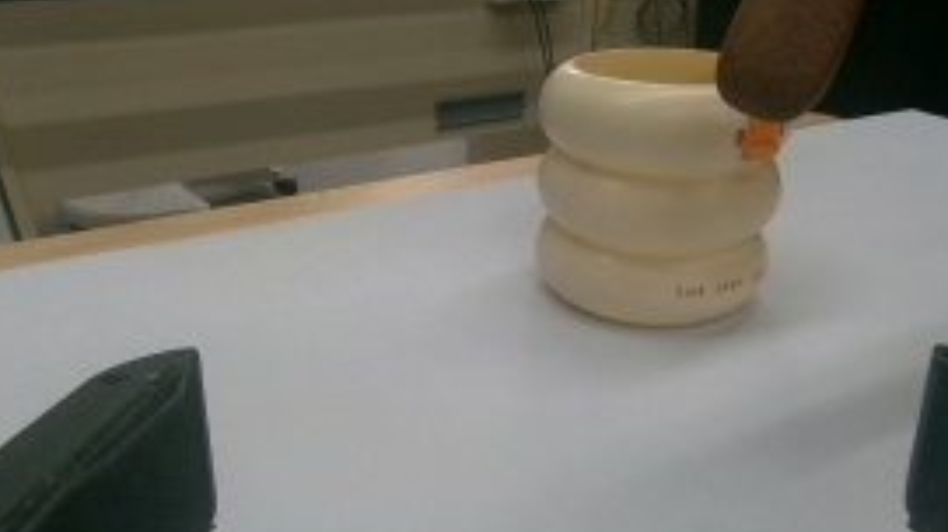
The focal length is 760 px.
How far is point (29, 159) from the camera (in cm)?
125.2
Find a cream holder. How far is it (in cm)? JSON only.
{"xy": [659, 190], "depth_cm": 28.6}
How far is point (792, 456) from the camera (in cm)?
24.2
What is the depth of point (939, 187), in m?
0.46
